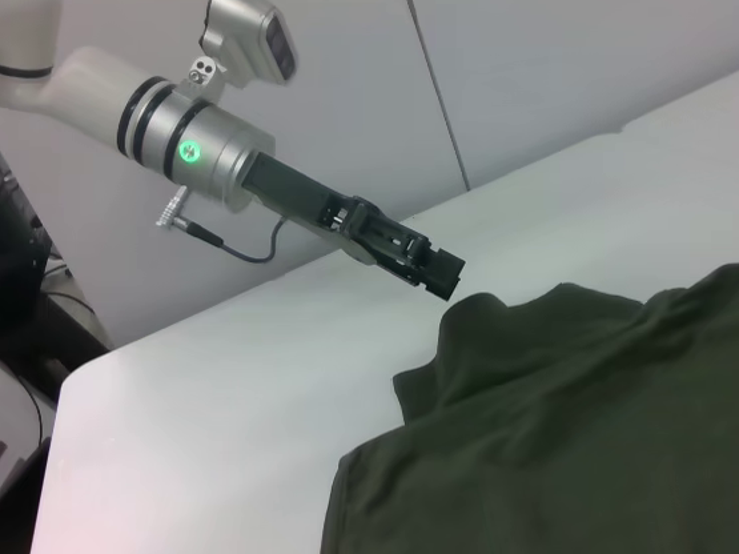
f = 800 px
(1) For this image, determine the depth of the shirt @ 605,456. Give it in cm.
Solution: 41.0 cm
